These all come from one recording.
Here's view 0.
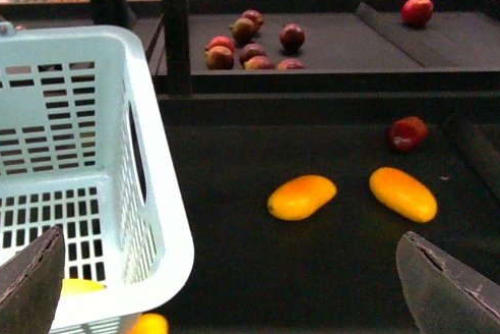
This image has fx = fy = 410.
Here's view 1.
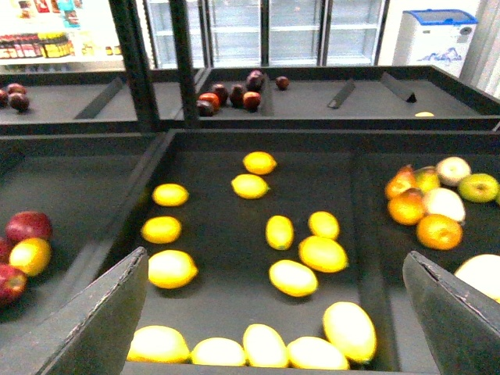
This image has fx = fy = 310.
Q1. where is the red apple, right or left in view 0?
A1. right

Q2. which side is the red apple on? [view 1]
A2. left

